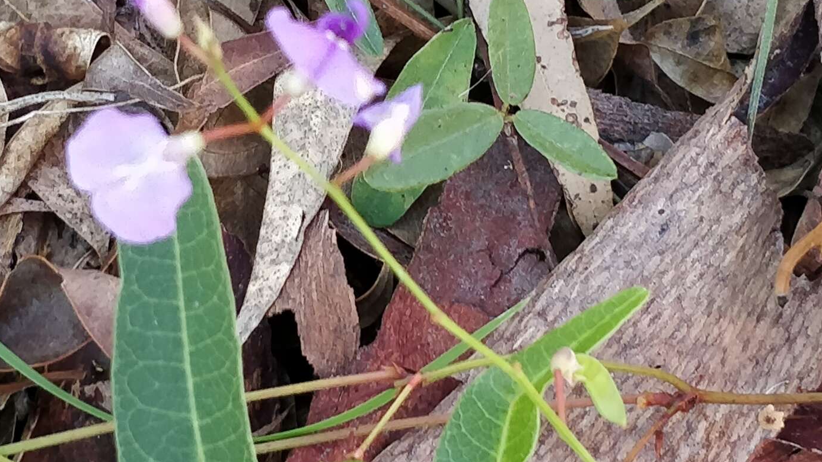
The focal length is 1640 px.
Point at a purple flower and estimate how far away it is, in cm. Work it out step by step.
Position in the image: (132, 173)
Edge pixels: (92, 115), (172, 233)
Apparent span = √((172 - 92)² + (233 - 115)²) = 143 px
Physical span ≈ 2.0 cm
Depth = focal length × physical span / apparent span = 1640 × 2.0 / 143 = 22.9 cm
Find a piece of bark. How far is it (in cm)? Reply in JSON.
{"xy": [465, 281], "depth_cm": 29.6}
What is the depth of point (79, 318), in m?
0.298
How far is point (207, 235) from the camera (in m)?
0.224
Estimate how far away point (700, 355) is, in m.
0.282
